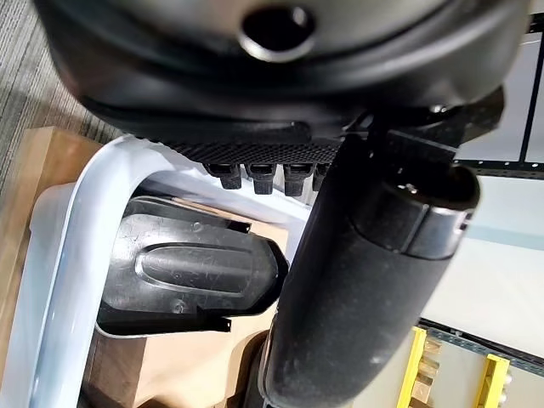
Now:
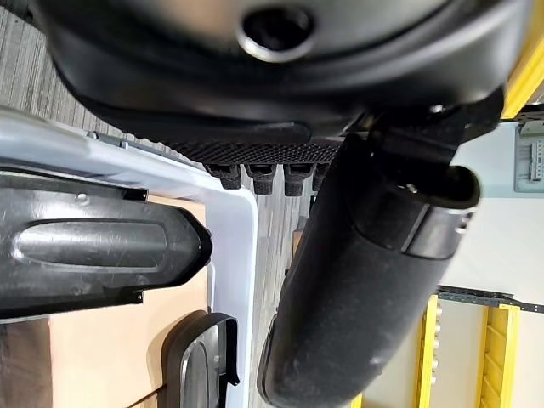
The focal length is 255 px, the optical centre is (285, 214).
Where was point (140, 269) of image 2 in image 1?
[228, 293]
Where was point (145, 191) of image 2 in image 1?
[248, 225]
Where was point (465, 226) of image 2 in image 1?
on the gripper
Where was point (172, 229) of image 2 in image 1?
[258, 258]
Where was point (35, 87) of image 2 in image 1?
hidden
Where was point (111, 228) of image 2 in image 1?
[213, 253]
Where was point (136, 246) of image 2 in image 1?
[228, 272]
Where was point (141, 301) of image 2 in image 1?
[228, 329]
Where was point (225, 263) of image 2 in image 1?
hidden
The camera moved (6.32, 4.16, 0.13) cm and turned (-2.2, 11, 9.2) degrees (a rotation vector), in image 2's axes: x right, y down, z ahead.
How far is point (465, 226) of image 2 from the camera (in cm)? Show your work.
In image 1: it moves with the camera, so can't triangulate
Depth by eye ≈ 5.3 cm
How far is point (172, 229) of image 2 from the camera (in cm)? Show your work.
In image 1: (258, 258)
Lens distortion: small
Corrected for the turn = (258, 258) rotated by (2.2, -11, -9.2) degrees = (214, 257)
Disparity in x = 214 − 172 = 42 px
Pixels from centre = 214 − 285 = -71 px
Depth = (focal length × move right − pixels from centre × move ahead) ÷ disparity = (255 × 6.32 − (-71) × 0.13) ÷ 42 = (1611.6 − (-9.23)) ÷ 42 = 1620.83 ÷ 42 = 38.6 cm
